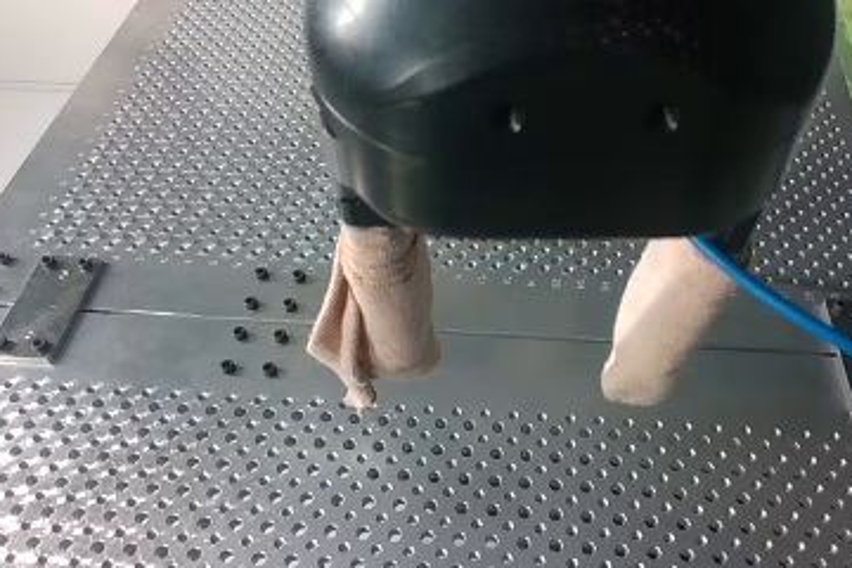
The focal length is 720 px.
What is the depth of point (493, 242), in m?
0.61
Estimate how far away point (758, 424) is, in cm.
49.9
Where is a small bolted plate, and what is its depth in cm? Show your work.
Pixel: (29, 339)
Opposite edges: (16, 362), (76, 261)
Size in the image = sqrt((76 - 16)^2 + (362 - 261)^2) = 117 px
Real size: about 9.5 cm
Depth = focal length * real size / size in the image = 720 * 9.5 / 117 = 58.5 cm
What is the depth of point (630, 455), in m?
0.48
